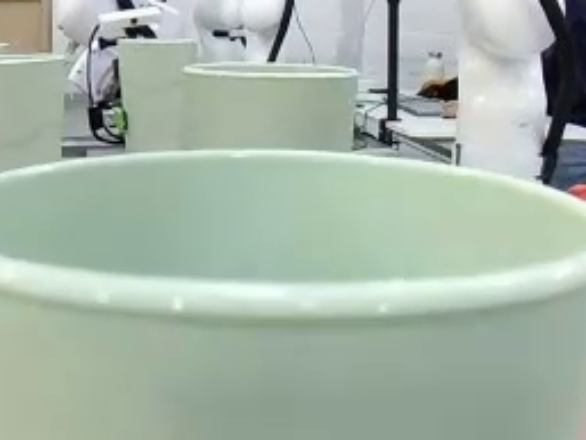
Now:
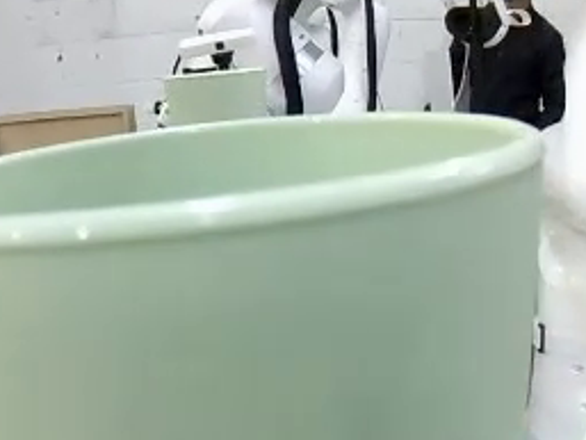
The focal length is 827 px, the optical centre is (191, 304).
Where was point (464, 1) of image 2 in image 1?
out of view
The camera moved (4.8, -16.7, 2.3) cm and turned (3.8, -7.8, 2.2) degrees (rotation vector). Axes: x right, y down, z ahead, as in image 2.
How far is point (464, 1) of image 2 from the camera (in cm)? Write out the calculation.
Match in image 1: out of view, so can't triangulate
Estimated depth ≈ 219.4 cm
